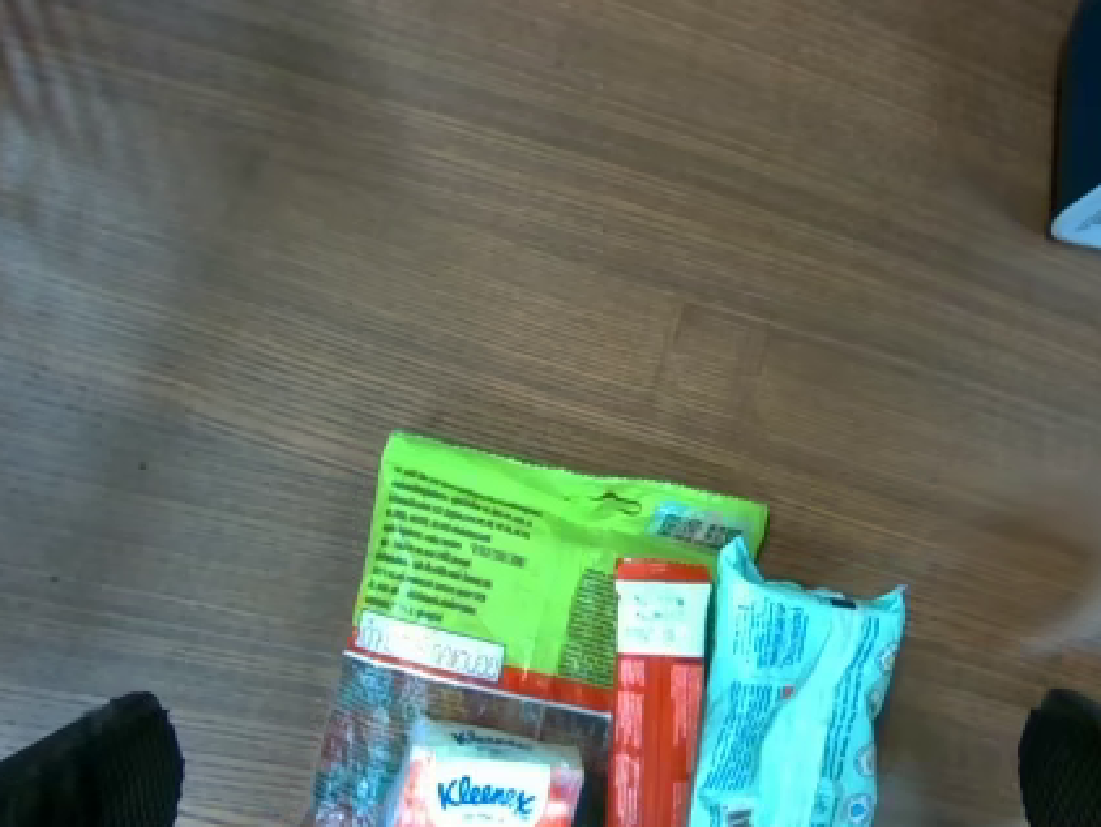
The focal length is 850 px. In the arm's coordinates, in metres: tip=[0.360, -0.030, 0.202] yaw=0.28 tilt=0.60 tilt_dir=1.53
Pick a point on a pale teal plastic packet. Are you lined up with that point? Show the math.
Pale teal plastic packet: at (802, 643)
Going straight down, the gripper lands at: (476, 603)
Error right in the picture ~ 0.110 m
Error up in the picture ~ -0.013 m
Picture right, in the arm's axes = (cos(yaw), sin(yaw)) = (cos(0.28), sin(0.28)) = (0.961, 0.276)
Picture up, in the arm's axes = (-sin(yaw), cos(yaw)) = (-0.276, 0.961)
Move = error right * picture right + error up * picture up = 0.110 * (0.961, 0.276) + (-0.013) * (-0.276, 0.961) = (0.109, 0.018) m
New position = tip + move = (0.360, -0.030) + (0.109, 0.018) = (0.469, -0.012) m
Distance to move = sqrt(0.109**2 + 0.018**2) = 0.110 m
Lined up (within 0.02 m)? 0.110 >= 0.02, so no
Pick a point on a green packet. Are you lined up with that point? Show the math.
Green packet: at (502, 530)
Going straight down, the gripper lands at: (476, 603)
Error right in the picture ~ 0.008 m
Error up in the picture ~ 0.024 m
Picture right, in the arm's axes = (cos(yaw), sin(yaw)) = (cos(0.28), sin(0.28)) = (0.961, 0.276)
Picture up, in the arm's axes = (-sin(yaw), cos(yaw)) = (-0.276, 0.961)
Move = error right * picture right + error up * picture up = 0.008 * (0.961, 0.276) + 0.024 * (-0.276, 0.961) = (0.001, 0.025) m
New position = tip + move = (0.360, -0.030) + (0.001, 0.025) = (0.361, -0.005) m
Distance to move = sqrt(0.001**2 + 0.025**2) = 0.025 m
Lined up (within 0.02 m)? 0.025 >= 0.02, so no
